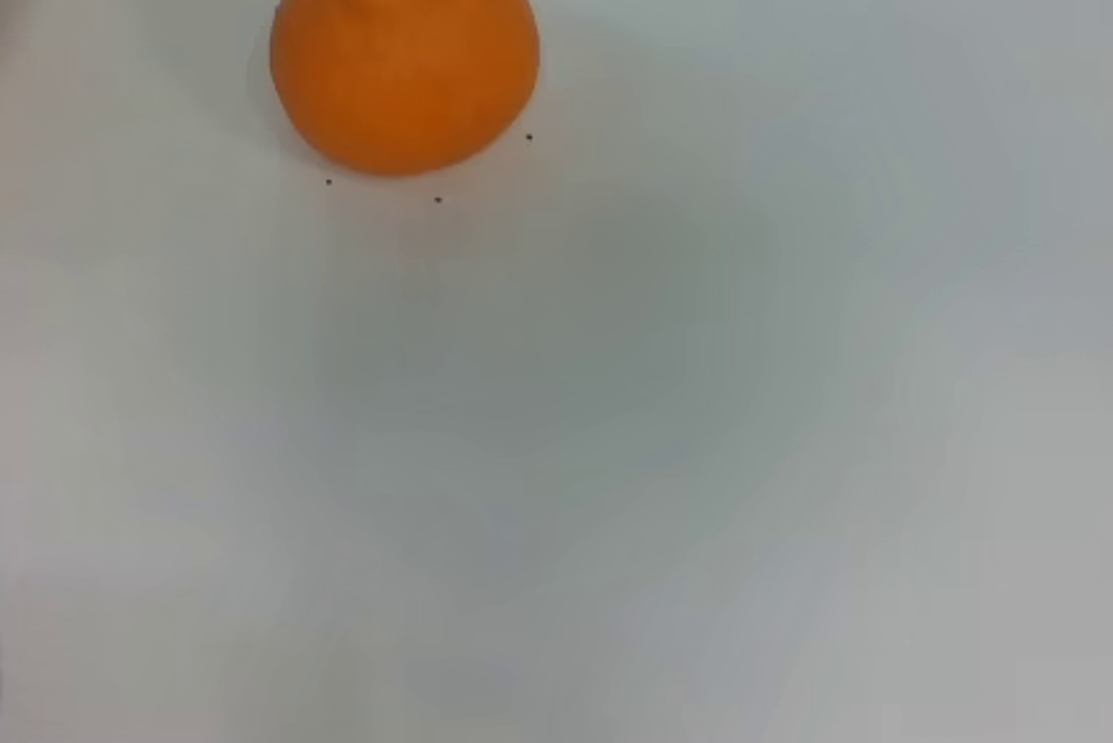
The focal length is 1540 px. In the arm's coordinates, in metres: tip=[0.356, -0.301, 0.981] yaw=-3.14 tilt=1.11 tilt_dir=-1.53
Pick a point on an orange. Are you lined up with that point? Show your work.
Orange: at (404, 34)
Spot straight below the gripper: below the picture
Gap right in the picture ≈ -0.052 m
Gap up in the picture ≈ 0.272 m
Picture right, in the arm's axes = (cos(yaw), sin(yaw)) = (cos(-3.14), sin(-3.14)) = (-1.000, -0.002)
Picture up, in the arm's axes = (-sin(yaw), cos(yaw)) = (0.002, -1.000)
Move = gap right · picture right + gap up · picture up = -0.052 · (-1.000, -0.002) + 0.272 · (0.002, -1.000) = (0.053, -0.272) m
New position = tip + move = (0.356, -0.301) + (0.053, -0.272) = (0.409, -0.573) m
Distance to move = √(0.053² + (-0.272)²) = 0.277 m
Lined up (within 0.02 m)? 0.277 ≥ 0.02, so no
